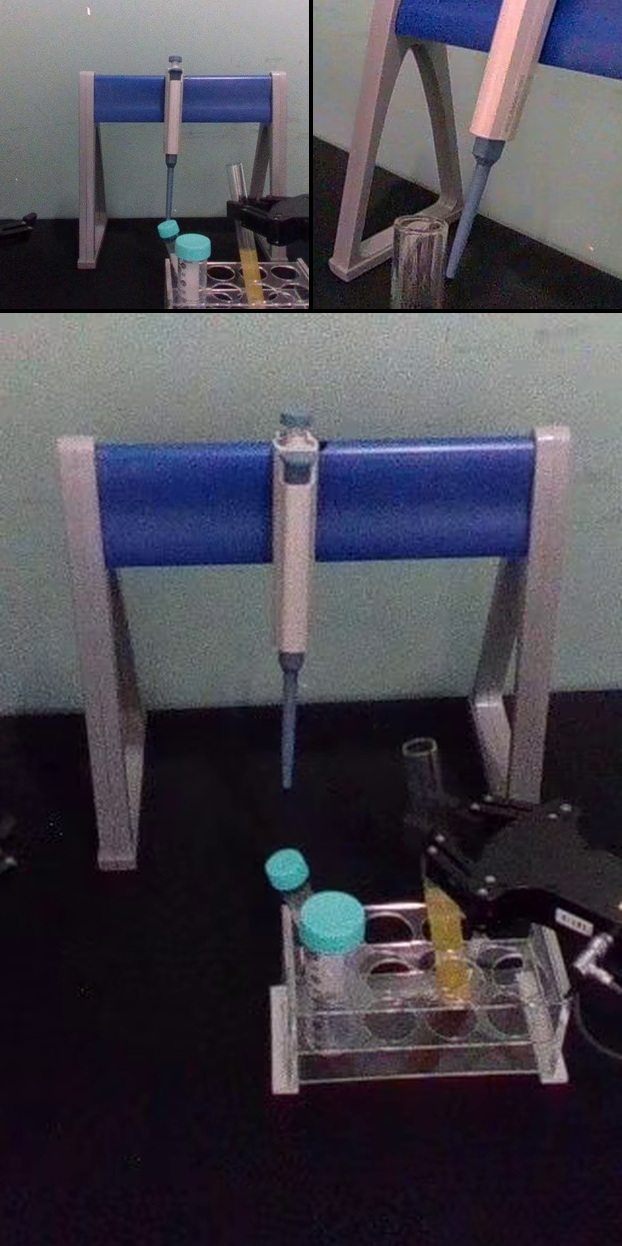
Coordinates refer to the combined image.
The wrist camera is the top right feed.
What's the distance from my viewpoint to the tube at <417, 288>? (Unit: centimeters) Answer in a sentence.
It's roughly 13.6cm from the lens.
depth from camera for the spot at <607, 134>
(Unit: centimeters) Tell me briefly.
Roughly 41.0cm.
Camera-to-spot at <598, 30> range? (Unit: centimeters) Answer in a sentence.
It's about 26.5cm away.
the spot at <438, 271> further than 30cm from cam
nope
Estimate the camera's range to the spot at <315, 232>. (Unit: centimeters) Tell me briefly.
45.2cm, roughly.
